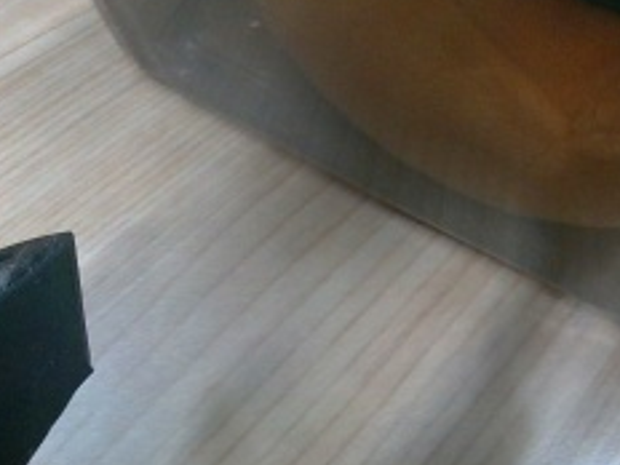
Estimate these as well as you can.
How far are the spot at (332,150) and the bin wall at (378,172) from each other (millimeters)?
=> 13 mm
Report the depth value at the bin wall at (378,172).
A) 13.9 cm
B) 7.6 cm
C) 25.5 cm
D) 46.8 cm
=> A
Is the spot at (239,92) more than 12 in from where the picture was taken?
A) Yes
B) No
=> B
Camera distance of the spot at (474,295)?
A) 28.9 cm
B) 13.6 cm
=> B
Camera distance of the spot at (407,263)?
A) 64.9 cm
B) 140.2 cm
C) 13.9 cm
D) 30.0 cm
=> C
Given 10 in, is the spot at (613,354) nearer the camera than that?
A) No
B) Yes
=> B
